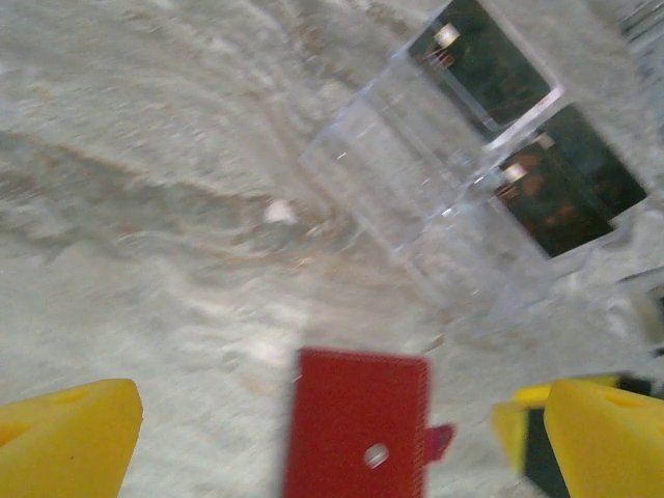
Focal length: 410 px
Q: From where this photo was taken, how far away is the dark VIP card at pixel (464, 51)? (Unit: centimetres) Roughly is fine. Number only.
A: 27
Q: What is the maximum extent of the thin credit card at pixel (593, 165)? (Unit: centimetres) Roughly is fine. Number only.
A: 8
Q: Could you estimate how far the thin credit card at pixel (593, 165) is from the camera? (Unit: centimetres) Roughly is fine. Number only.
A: 27
